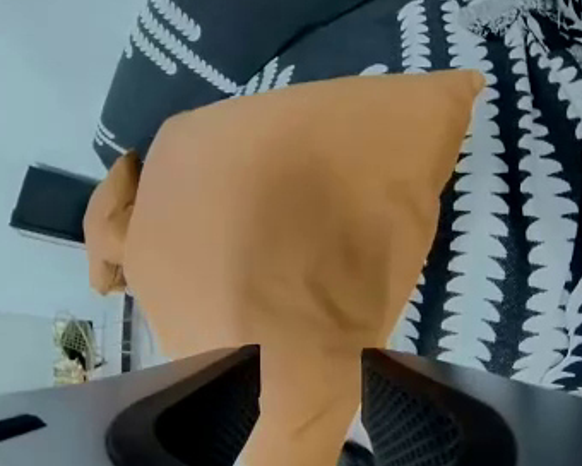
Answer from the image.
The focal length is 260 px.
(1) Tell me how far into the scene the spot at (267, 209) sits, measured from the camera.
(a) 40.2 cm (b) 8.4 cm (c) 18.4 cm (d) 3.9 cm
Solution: (c)
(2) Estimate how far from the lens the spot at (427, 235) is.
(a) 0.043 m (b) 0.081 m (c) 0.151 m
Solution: (c)
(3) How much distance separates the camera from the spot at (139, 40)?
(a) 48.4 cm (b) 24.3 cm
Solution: (a)
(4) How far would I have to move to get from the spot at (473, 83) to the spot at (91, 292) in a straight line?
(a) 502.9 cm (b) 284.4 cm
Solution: (b)
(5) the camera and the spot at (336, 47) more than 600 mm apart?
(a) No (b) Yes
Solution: (a)
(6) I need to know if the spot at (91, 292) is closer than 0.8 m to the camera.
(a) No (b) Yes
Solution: (a)
